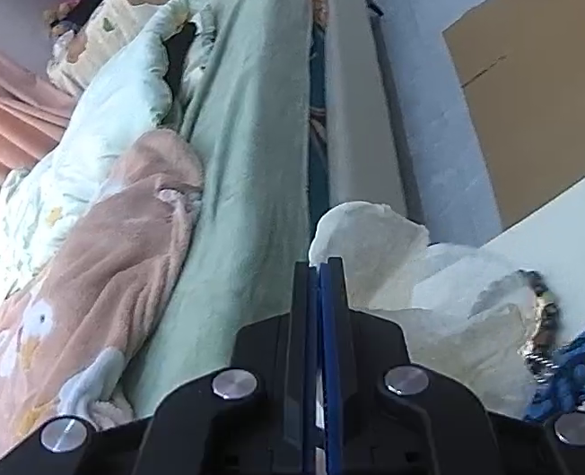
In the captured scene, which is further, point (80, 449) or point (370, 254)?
point (370, 254)

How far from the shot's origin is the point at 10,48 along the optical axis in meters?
2.015

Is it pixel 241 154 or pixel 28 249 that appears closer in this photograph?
pixel 241 154

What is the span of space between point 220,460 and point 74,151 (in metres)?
1.039

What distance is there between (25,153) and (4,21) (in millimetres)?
593

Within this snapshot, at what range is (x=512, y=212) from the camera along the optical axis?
0.879 m

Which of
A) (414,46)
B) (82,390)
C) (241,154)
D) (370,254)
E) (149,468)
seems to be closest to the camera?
(149,468)

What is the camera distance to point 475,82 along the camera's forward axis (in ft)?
3.635

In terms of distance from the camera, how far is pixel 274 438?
8.1cm

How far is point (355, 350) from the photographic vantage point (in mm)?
97

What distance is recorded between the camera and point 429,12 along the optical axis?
54.93 inches

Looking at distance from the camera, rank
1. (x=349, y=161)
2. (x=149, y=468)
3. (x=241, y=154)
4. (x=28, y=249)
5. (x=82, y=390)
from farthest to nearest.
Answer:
(x=28, y=249) → (x=349, y=161) → (x=241, y=154) → (x=82, y=390) → (x=149, y=468)

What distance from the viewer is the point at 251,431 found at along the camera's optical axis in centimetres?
8.2

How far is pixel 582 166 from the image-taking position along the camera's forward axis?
799mm

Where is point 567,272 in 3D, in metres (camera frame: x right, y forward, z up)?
(0.139, 0.257, -0.022)

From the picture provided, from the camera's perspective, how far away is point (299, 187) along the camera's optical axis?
0.720 m

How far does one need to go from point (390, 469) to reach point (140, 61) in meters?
0.976

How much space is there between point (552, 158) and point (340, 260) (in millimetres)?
857

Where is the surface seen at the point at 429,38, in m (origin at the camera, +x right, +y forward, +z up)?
(0.355, 1.330, 0.506)

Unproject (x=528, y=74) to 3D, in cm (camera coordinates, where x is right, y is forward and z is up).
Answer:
(46.7, 98.6, 30.8)

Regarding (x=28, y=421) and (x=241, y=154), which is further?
(x=241, y=154)

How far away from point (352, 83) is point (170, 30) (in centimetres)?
38.1

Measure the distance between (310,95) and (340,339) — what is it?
88.3cm
